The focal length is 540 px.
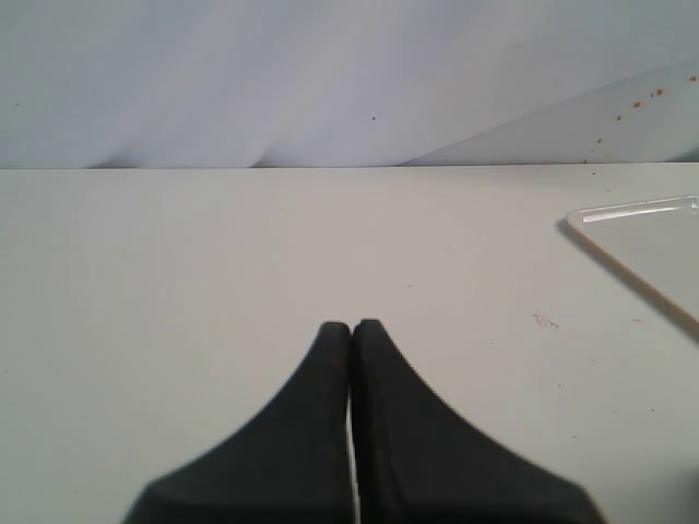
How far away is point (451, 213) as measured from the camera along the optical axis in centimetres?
59.8

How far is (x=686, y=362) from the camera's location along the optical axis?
38.7 centimetres

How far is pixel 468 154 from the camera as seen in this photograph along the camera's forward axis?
729 millimetres

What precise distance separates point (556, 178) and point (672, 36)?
0.211 metres

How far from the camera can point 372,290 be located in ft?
1.521

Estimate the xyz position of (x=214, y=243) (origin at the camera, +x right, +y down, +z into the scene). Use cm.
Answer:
(-13.2, 0.6, 53.4)

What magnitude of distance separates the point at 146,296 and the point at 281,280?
0.113 metres

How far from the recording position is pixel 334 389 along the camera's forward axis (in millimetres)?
90

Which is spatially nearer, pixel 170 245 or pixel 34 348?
pixel 34 348

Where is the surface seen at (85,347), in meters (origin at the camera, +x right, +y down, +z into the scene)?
(-0.193, 0.081, 0.401)

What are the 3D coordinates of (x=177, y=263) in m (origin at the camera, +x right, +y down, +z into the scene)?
(-0.158, 0.024, 0.502)

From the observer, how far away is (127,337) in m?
0.410

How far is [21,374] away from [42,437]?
67mm

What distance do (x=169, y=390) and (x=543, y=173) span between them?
542mm

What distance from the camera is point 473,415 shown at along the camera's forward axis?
1.129ft

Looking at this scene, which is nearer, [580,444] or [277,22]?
[580,444]

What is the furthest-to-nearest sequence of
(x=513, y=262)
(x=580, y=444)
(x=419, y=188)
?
1. (x=419, y=188)
2. (x=513, y=262)
3. (x=580, y=444)

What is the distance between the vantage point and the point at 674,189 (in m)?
0.658

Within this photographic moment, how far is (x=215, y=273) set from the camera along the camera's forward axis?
487 mm

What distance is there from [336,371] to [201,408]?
282 mm

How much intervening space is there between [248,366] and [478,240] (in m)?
0.274

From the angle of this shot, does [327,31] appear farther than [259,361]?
Yes

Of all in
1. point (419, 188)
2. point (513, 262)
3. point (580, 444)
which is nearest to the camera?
point (580, 444)
